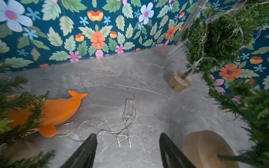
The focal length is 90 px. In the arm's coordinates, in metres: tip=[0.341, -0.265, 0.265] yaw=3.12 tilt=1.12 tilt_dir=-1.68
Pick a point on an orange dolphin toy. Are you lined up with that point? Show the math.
Orange dolphin toy: pixel (58, 110)
Where the gripper would land if it went straight down: (114, 153)
Offset right in the picture ~ -0.178 m
Offset up in the picture ~ 0.094 m
Picture right, in the arm's axes = (cos(yaw), sin(yaw)) = (cos(3.12), sin(3.12)) = (-1.000, 0.022)
Picture up, in the arm's axes = (-sin(yaw), cos(yaw)) = (-0.022, -1.000)
Move = offset right * picture right + offset up * picture up = -0.178 * (-1.000, 0.022) + 0.094 * (-0.022, -1.000) = (0.176, -0.098) m
New position = tip + move = (0.341, -0.265) + (0.176, -0.098) = (0.517, -0.363) m
Length of the move = sqrt(0.176**2 + (-0.098)**2) = 0.201 m
Lined up (within 0.02 m)? 0.201 >= 0.02, so no
